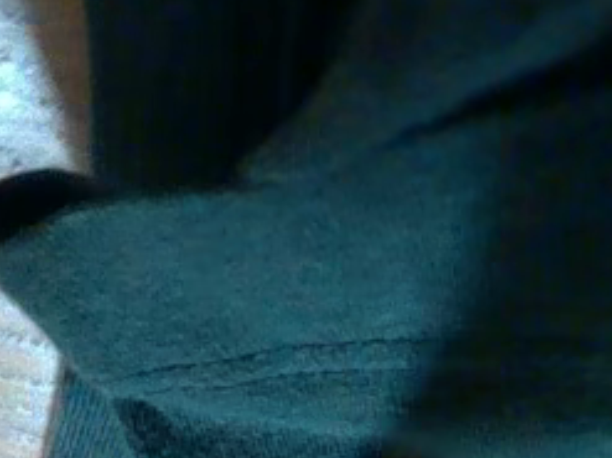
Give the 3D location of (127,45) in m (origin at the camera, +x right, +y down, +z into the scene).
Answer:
(-0.017, -0.017, 0.077)

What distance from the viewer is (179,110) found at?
81mm

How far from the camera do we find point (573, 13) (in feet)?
0.237

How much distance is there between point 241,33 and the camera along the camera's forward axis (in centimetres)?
7.7

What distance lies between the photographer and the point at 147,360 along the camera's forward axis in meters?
0.082

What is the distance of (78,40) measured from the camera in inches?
2.92

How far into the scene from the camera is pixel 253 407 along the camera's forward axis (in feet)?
0.297

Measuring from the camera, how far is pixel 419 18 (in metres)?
0.072

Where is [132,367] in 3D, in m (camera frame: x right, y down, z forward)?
(-0.018, 0.015, 0.082)

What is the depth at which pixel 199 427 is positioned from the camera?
9.4 cm

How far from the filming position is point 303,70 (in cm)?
7.8

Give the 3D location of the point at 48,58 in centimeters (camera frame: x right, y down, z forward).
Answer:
(-2.4, -1.6, 7.4)
